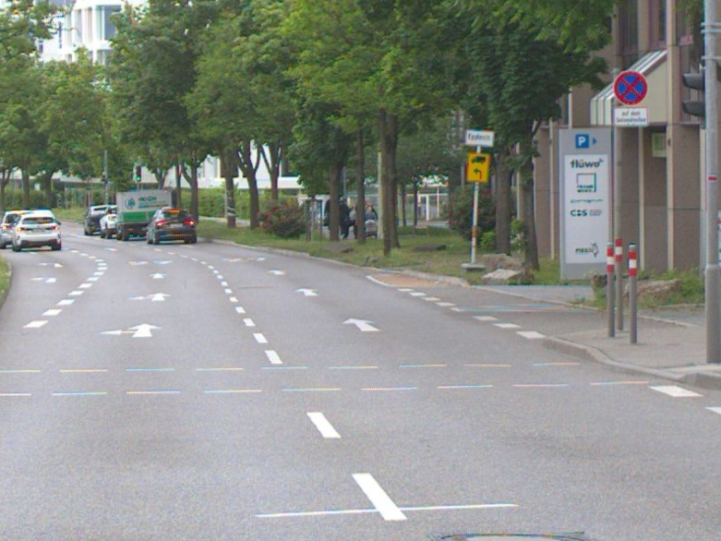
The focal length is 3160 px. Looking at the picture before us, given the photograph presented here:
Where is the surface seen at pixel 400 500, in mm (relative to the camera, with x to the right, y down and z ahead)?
(219, 1261, 17488)

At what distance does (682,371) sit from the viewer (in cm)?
3035

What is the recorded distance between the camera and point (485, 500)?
57.2ft

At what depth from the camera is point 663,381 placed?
97.0 ft

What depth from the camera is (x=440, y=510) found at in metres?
17.0

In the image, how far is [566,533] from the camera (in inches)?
619

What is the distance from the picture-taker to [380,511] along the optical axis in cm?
1695

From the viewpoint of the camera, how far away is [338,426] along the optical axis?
2372 centimetres

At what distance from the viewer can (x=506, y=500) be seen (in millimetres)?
17447

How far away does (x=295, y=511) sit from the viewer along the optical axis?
17.1m

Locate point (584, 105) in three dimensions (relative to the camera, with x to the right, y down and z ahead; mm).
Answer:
(4870, -3566, 68969)

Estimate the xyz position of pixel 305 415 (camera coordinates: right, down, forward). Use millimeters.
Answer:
(-439, 1136, 24886)
